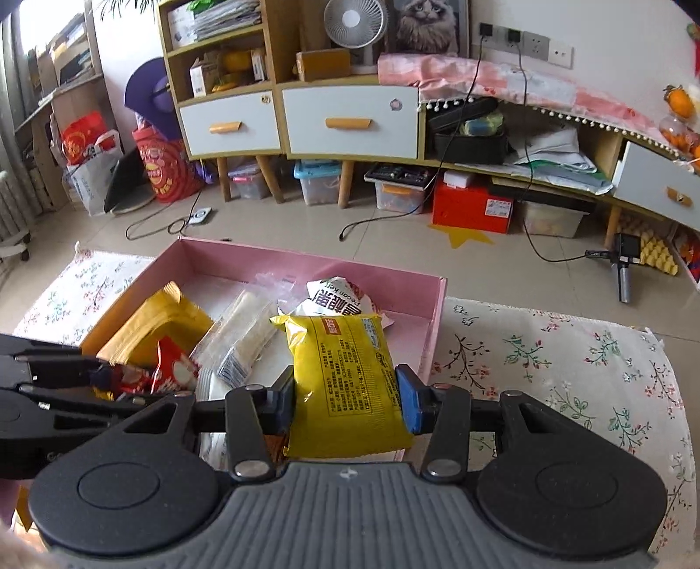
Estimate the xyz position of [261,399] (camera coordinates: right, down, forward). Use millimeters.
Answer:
(-28, 33, 100)

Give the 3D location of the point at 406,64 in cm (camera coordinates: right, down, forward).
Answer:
(14.7, -57.5, 64.8)

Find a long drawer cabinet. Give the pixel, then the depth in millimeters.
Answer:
(350, 118), 749 millimeters

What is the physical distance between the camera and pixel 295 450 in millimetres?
112

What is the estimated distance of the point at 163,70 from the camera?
813 mm

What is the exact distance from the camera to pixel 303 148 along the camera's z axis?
2.795 feet

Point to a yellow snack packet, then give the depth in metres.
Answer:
(346,377), 0.128 metres

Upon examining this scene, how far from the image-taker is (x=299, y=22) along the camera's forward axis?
683 mm

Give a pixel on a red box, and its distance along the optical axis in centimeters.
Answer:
(473, 206), 83.0 centimeters

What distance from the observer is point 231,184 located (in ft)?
3.55

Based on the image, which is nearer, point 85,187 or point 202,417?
point 202,417

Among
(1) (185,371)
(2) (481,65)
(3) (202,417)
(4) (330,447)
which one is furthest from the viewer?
(2) (481,65)

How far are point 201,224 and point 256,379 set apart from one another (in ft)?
3.12

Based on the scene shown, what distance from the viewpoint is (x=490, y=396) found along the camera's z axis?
0.20 m

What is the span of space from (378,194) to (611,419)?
0.87m

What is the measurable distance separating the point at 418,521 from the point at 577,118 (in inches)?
34.86

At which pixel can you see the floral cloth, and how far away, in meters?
(569, 368), 0.206 meters

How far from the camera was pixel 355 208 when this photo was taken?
0.99 meters

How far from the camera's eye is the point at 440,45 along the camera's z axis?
73.0 centimetres

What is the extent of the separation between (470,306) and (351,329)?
0.497 ft

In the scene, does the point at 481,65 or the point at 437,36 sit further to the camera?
the point at 437,36
